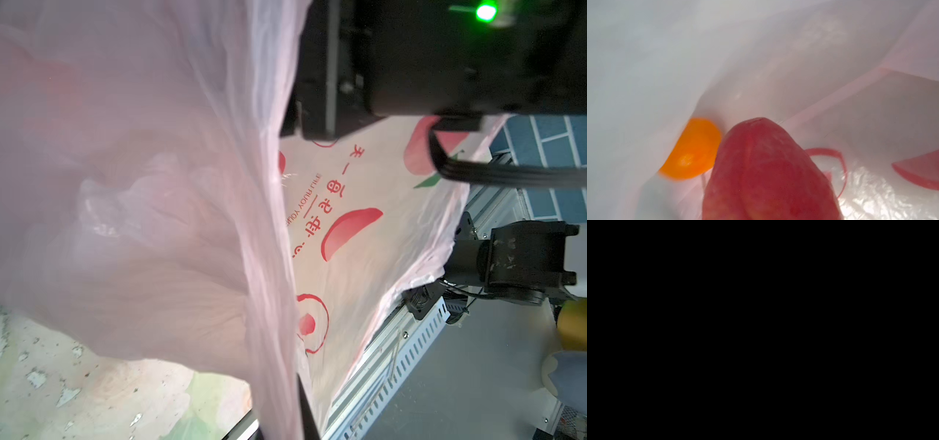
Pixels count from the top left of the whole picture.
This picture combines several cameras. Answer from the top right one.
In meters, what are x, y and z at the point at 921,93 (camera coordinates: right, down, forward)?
(0.121, -0.012, 0.150)

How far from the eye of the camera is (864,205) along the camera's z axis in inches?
6.10

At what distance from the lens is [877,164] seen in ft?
0.509

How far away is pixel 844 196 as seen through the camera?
0.162m

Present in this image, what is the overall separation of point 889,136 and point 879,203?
50 mm

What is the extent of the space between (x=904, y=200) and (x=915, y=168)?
2.4 cm

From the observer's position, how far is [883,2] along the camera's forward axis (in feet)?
0.558

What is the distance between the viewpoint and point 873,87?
16.4 centimetres

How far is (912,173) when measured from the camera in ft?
0.474

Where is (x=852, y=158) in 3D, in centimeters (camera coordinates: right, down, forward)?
(7.5, 3.9, 16.3)

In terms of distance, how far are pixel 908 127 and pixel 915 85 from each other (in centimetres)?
3.0

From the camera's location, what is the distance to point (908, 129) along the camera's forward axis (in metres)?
0.150

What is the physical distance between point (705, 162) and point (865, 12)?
0.193 meters

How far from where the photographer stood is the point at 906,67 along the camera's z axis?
0.513 ft
